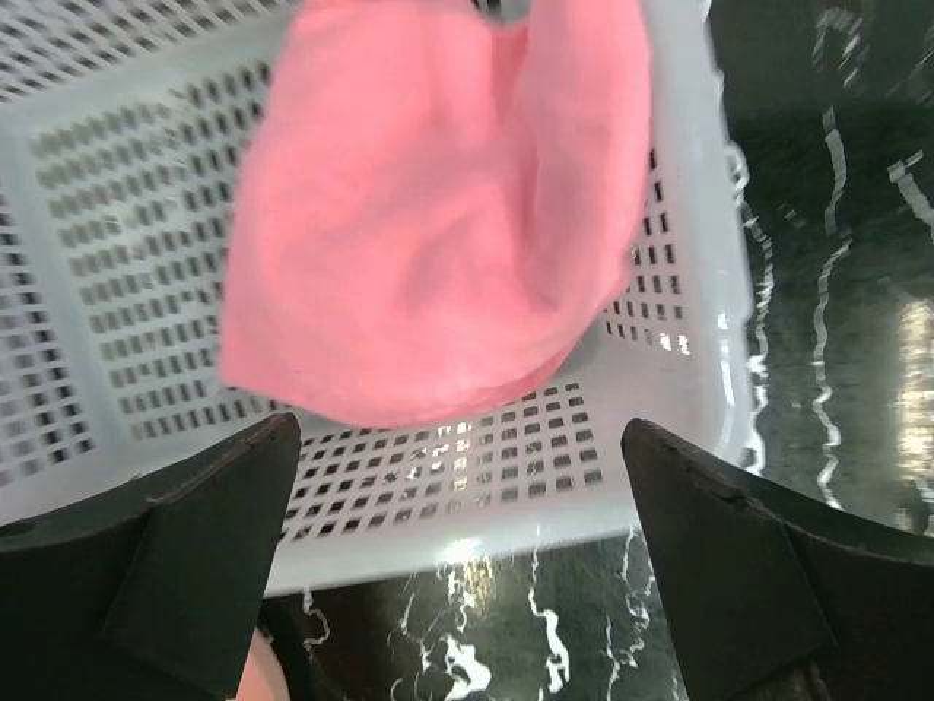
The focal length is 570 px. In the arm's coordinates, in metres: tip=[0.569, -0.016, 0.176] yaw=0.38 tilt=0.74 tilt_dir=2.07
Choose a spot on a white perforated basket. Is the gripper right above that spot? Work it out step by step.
White perforated basket: pixel (132, 101)
Spot straight below the gripper: (488, 373)
Offset right in the picture: about -0.186 m
Offset up in the picture: about 0.128 m
Picture right, in the arm's axes = (cos(yaw), sin(yaw)) = (cos(0.38), sin(0.38)) = (0.929, 0.371)
Picture up, in the arm's axes = (-sin(yaw), cos(yaw)) = (-0.371, 0.929)
Move = offset right * picture right + offset up * picture up = -0.186 * (0.929, 0.371) + 0.128 * (-0.371, 0.929) = (-0.220, 0.050) m
Target = tip + move = (0.569, -0.016) + (-0.220, 0.050) = (0.349, 0.034) m
Length of the move = sqrt((-0.220)^2 + 0.050^2) = 0.226 m
Lined up (within 0.02 m)? 0.226 >= 0.02, so no
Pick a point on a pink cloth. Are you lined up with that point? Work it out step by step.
Pink cloth: pixel (440, 205)
Spot straight below the gripper: (488, 373)
Offset right in the picture: about -0.021 m
Offset up in the picture: about 0.070 m
Picture right, in the arm's axes = (cos(yaw), sin(yaw)) = (cos(0.38), sin(0.38)) = (0.929, 0.371)
Picture up, in the arm's axes = (-sin(yaw), cos(yaw)) = (-0.371, 0.929)
Move = offset right * picture right + offset up * picture up = -0.021 * (0.929, 0.371) + 0.070 * (-0.371, 0.929) = (-0.045, 0.057) m
Target = tip + move = (0.569, -0.016) + (-0.045, 0.057) = (0.524, 0.041) m
Length of the move = sqrt((-0.045)^2 + 0.057^2) = 0.073 m
Lined up (within 0.02 m)? 0.073 >= 0.02, so no
